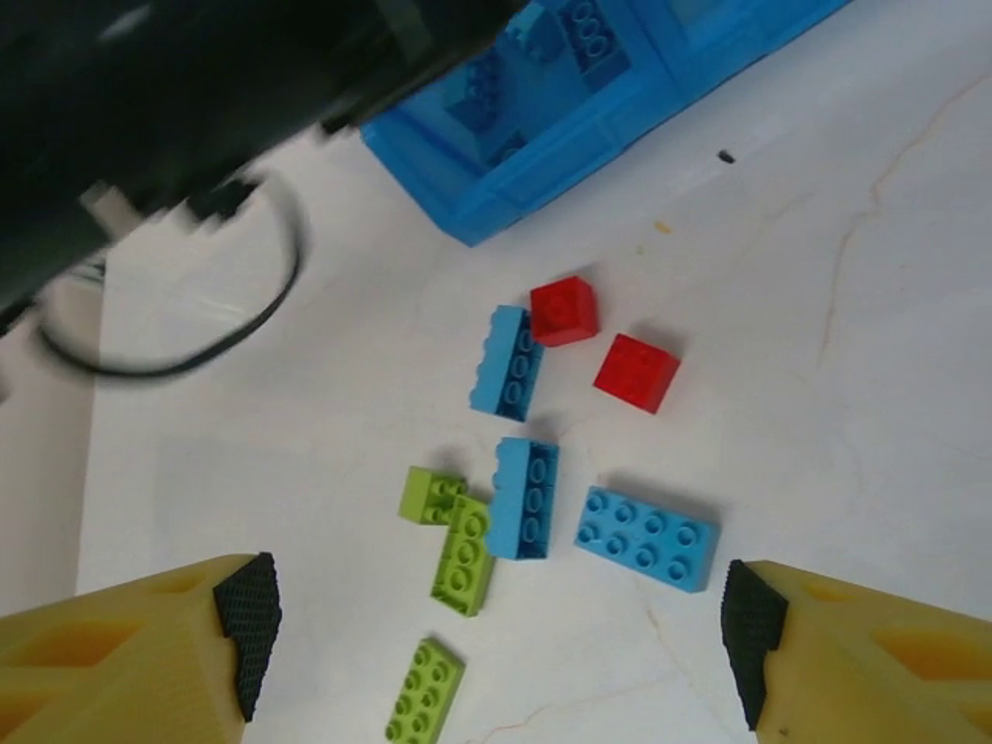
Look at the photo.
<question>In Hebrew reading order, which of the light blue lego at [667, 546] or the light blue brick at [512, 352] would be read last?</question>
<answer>The light blue brick</answer>
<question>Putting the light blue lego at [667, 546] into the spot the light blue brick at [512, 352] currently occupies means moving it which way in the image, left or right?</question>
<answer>Left</answer>
